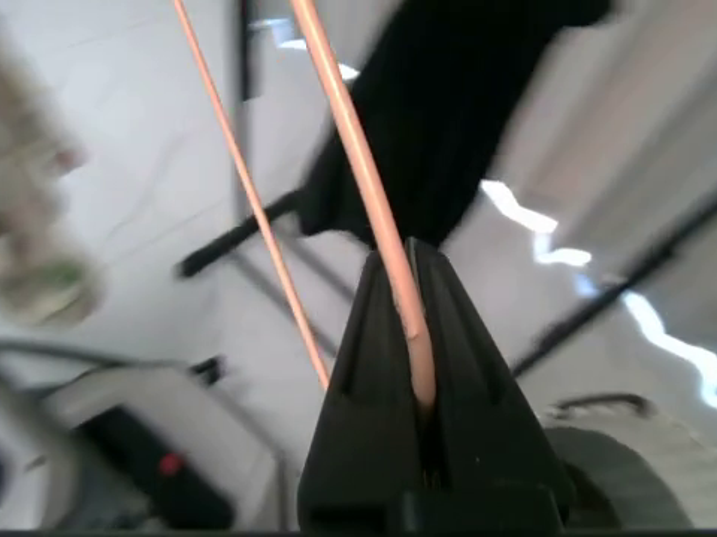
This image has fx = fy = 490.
Operator: camera to the spot at pixel <103, 182> longer than camera to the spot at pixel <187, 76>? (yes/no)
Robot: no
Operator: Would the spot at pixel <232, 427> be more than 1.6m from the camera in this shot? (yes/no)
Robot: no
Operator: Tell me how far into the scene the spot at pixel <205, 328> sits, measured from the camera.
Robot: 1.13m
Operator: between the spot at pixel <671, 220> and the spot at pixel <211, 187> which is further from camera
Robot: the spot at pixel <211, 187>
Operator: Please tell me the depth of the spot at pixel <296, 258> as seen from the camera.
Robot: 1.27m
